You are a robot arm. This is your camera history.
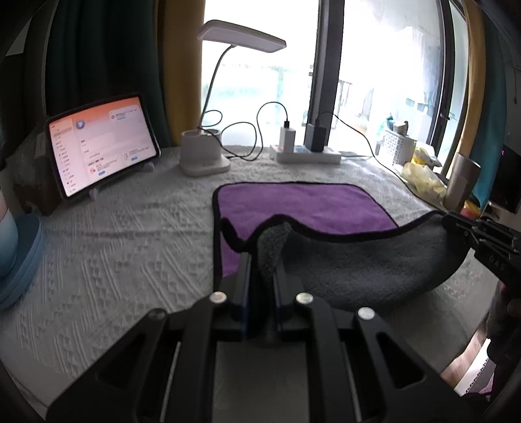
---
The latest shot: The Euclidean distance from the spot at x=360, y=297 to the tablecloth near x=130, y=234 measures twenty-seven centimetres.
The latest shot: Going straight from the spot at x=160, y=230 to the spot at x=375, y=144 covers seventy centimetres.
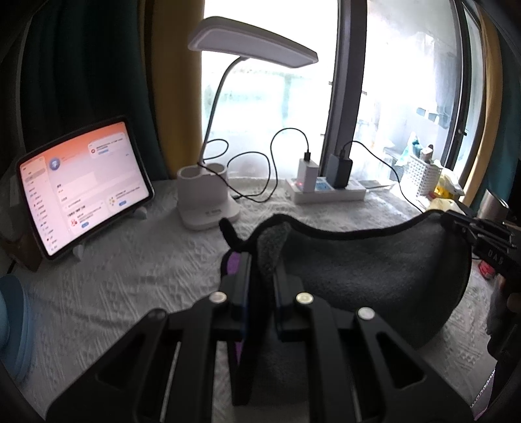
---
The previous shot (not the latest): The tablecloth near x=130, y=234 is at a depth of twenty-three centimetres.
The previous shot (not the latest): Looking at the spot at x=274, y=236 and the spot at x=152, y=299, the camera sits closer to the spot at x=274, y=236.
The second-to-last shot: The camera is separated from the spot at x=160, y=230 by twenty-four centimetres.
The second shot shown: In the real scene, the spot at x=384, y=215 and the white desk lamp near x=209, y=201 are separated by thirty-seven centimetres, point to point.
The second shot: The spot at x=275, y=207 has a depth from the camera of thirty-eight centimetres.
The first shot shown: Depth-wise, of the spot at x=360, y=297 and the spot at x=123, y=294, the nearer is the spot at x=360, y=297.
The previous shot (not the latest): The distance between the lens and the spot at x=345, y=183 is thirty-nine centimetres.
